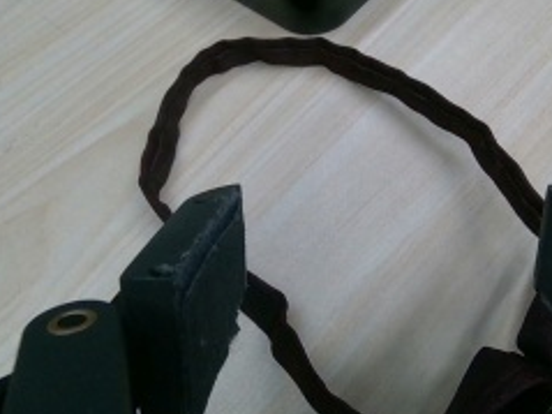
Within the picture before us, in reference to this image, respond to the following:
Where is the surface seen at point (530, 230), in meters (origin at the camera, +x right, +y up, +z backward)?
(0.083, -0.008, -0.154)

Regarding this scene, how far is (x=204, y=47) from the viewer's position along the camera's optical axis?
21.3cm

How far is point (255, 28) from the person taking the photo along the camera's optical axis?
0.697ft

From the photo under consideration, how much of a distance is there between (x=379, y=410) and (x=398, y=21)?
5.87 inches

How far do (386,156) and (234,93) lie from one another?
0.066 meters

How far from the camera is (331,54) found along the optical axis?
0.641 ft

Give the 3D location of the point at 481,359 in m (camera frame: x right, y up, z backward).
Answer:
(0.047, -0.035, -0.110)

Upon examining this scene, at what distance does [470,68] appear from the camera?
7.31 inches

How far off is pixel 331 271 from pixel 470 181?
0.057 metres

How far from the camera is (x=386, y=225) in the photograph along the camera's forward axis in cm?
16.5

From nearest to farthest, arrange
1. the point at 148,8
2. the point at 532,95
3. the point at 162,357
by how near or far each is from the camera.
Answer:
1. the point at 162,357
2. the point at 532,95
3. the point at 148,8

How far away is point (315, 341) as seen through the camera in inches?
6.06

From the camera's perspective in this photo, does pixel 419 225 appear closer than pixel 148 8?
Yes

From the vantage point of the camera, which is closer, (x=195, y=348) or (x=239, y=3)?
(x=195, y=348)

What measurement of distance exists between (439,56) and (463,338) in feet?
0.359

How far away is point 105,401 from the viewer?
5.6cm

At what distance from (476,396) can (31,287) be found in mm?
144

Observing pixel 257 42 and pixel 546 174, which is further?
pixel 257 42

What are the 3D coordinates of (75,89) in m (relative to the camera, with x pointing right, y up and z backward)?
(-0.080, 0.048, -0.214)

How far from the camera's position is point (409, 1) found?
205mm

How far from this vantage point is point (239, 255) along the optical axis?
0.314 ft

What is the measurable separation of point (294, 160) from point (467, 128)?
0.064 metres

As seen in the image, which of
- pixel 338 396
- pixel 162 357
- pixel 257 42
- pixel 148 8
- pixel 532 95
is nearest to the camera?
pixel 162 357
